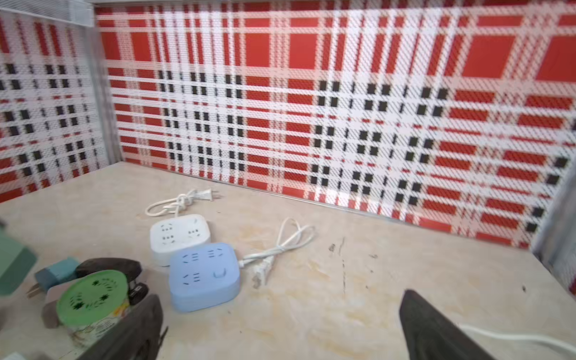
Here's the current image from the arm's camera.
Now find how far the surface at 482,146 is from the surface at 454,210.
about 0.145 m
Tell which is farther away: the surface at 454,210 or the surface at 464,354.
the surface at 454,210
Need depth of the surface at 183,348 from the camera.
about 0.287 m
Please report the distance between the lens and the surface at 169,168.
about 0.805 m
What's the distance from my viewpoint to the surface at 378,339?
about 0.318 m
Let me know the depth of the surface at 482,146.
about 0.521 m
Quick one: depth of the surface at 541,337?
about 0.336 m
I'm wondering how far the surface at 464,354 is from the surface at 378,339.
about 0.296 m
